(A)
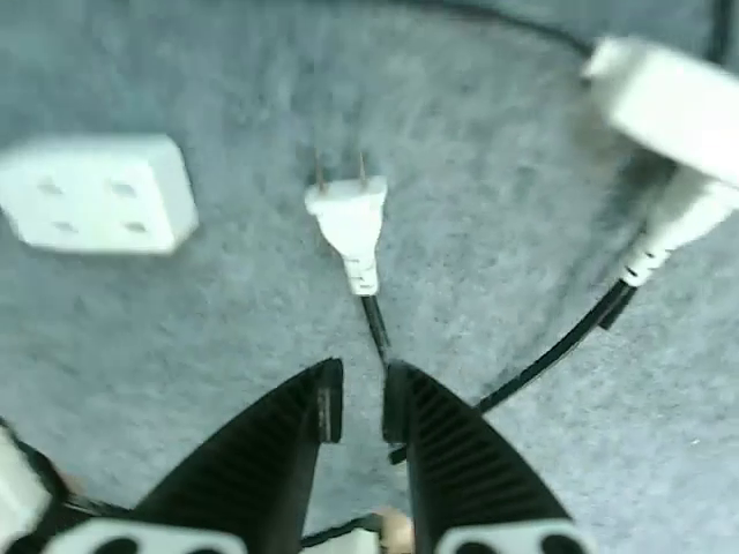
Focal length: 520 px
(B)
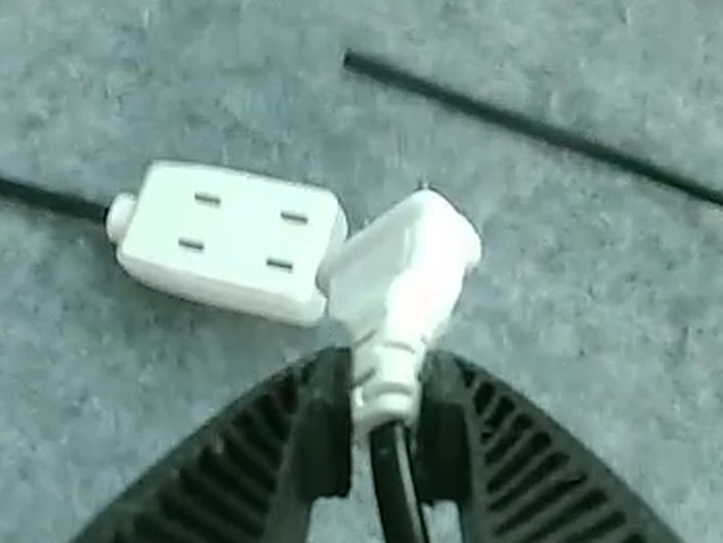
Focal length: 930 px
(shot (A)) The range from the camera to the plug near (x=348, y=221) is 0.157 meters.
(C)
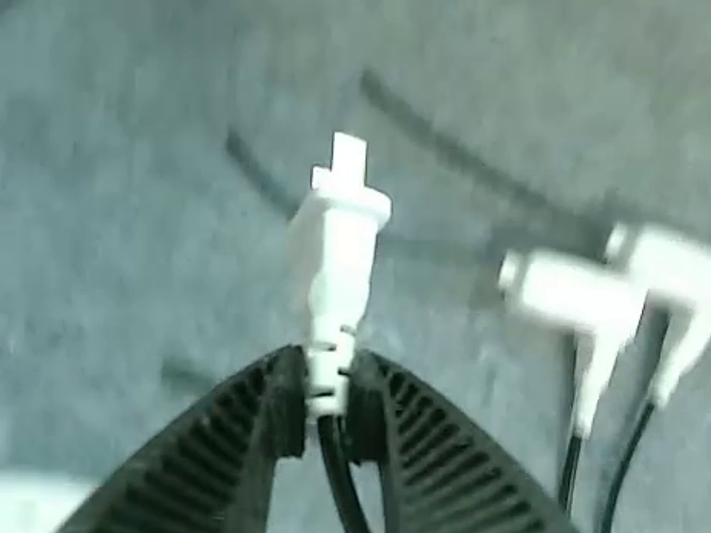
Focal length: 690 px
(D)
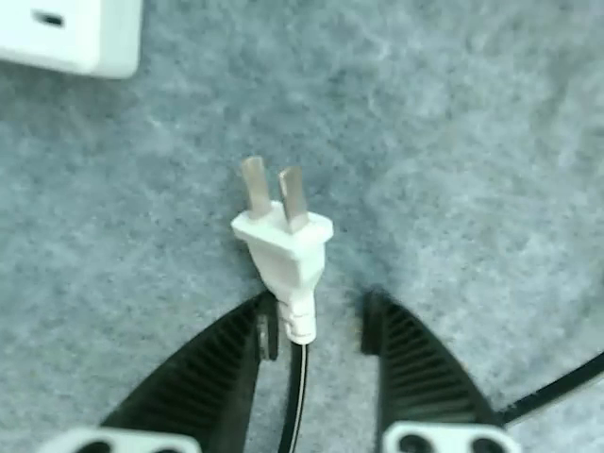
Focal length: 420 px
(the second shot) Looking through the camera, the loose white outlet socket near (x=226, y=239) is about 0.218 meters away.
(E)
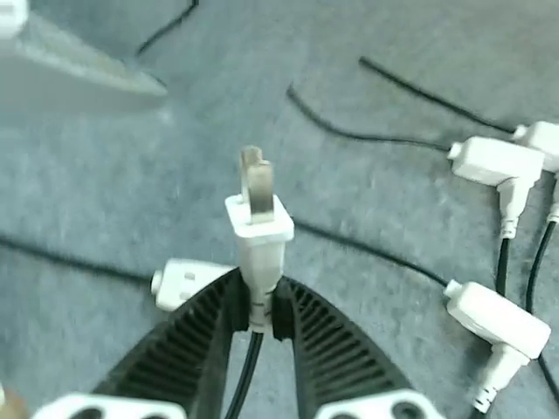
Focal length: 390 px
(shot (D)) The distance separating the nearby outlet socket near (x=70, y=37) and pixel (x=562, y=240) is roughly 0.122 meters.
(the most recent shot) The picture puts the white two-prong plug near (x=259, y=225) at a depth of 0.094 meters.
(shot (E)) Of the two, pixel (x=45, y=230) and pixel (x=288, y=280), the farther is pixel (x=45, y=230).
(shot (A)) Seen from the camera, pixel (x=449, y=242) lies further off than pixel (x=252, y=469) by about 0.081 meters.
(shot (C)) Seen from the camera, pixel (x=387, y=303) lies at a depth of 0.282 meters.
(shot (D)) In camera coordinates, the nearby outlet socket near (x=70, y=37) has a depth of 0.079 meters.
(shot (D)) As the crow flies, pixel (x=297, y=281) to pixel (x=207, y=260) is 0.030 meters.
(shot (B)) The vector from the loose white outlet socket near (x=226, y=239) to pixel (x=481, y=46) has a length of 0.091 meters.
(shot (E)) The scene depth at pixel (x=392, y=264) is 0.256 meters.
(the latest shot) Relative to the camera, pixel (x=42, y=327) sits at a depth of 0.243 meters.
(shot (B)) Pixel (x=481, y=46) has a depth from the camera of 0.254 meters.
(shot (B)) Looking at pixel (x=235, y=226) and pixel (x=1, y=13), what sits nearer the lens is pixel (x=235, y=226).
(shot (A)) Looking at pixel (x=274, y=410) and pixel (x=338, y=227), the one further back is pixel (x=338, y=227).
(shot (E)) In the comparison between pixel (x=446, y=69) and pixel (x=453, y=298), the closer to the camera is pixel (x=453, y=298).
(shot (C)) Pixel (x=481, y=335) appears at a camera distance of 0.283 meters.
